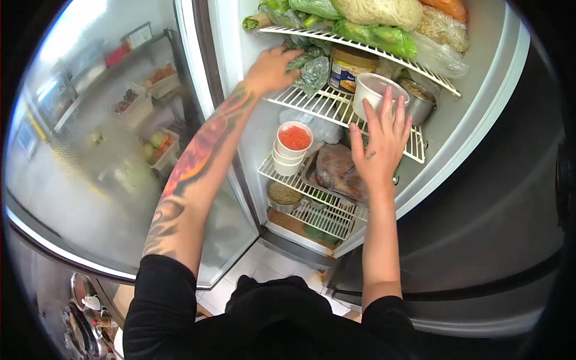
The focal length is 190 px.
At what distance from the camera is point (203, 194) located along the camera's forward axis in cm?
27.0

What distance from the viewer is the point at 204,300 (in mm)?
1197

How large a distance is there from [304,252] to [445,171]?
1.121m

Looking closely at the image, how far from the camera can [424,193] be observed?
335mm

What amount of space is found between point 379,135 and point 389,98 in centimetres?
7.4

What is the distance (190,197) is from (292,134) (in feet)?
1.256

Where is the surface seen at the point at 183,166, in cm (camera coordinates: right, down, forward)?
(-16.1, -2.7, 25.0)

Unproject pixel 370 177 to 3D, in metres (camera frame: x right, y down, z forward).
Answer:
(0.152, -0.013, 0.322)

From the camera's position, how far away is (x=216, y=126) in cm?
28.1

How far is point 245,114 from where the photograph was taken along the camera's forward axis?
306 mm

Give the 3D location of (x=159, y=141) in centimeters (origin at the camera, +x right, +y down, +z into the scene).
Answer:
(-104.2, -34.4, 119.8)

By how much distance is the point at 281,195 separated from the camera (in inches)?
33.39

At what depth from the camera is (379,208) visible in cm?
33.3

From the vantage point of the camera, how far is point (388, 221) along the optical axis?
1.093ft

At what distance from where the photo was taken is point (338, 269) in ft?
4.300
